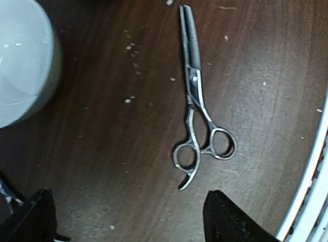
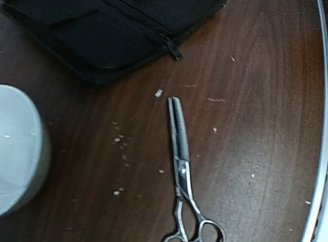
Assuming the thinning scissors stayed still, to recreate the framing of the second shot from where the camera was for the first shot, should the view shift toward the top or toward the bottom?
toward the top
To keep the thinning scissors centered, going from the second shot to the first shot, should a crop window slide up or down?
up
